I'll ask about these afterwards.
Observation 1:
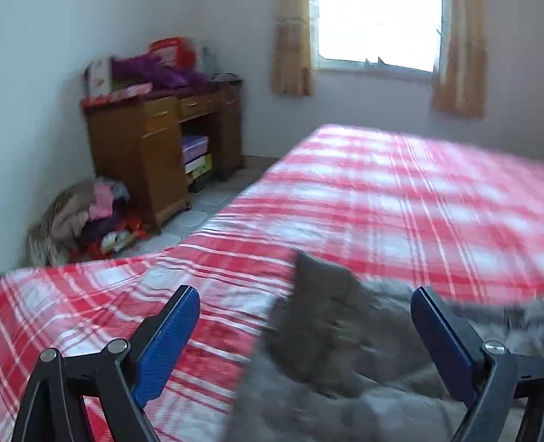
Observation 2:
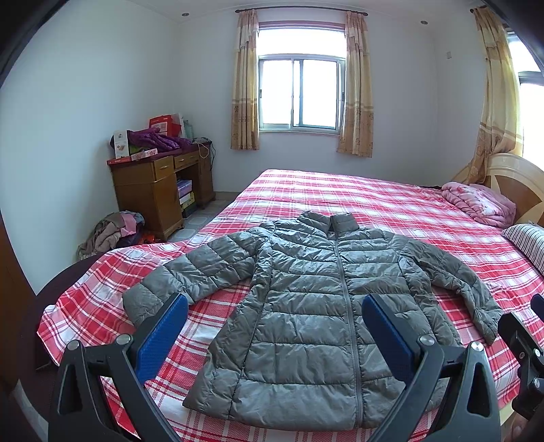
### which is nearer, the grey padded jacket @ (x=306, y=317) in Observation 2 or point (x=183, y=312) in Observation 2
Point (x=183, y=312) in Observation 2 is in front.

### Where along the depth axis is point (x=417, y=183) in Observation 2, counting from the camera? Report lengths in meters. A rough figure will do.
Maybe 2.1 metres.

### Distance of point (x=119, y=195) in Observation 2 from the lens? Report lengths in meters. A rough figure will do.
Close to 1.5 metres.

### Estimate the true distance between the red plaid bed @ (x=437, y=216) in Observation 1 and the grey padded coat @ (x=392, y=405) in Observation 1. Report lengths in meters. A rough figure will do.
Looks like 0.4 metres.

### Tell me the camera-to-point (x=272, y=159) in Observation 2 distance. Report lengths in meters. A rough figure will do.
That's 2.3 metres.

